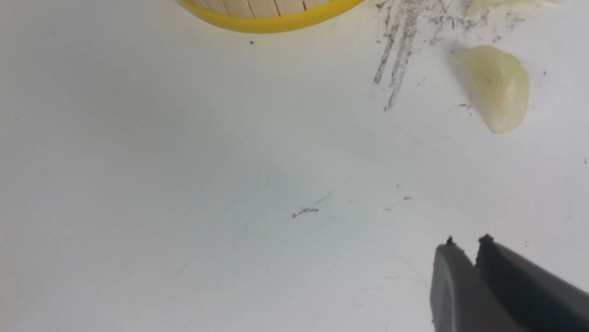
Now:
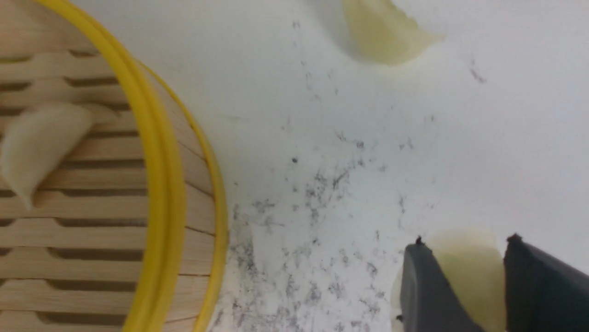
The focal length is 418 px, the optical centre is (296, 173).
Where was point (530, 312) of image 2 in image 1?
on the gripper
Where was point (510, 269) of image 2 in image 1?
on the gripper
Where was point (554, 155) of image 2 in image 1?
out of view
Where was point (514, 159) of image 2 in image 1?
out of view
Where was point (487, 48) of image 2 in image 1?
out of view
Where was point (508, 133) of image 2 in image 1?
out of view
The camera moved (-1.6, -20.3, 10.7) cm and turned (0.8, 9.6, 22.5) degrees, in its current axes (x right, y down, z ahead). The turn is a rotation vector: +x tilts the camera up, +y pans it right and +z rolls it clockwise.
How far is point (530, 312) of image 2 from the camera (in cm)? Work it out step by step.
Match in image 1: it moves with the camera, so can't triangulate
Depth ~ 10.9 cm
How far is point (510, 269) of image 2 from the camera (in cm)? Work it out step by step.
Match in image 1: it moves with the camera, so can't triangulate
Depth ~ 11.8 cm
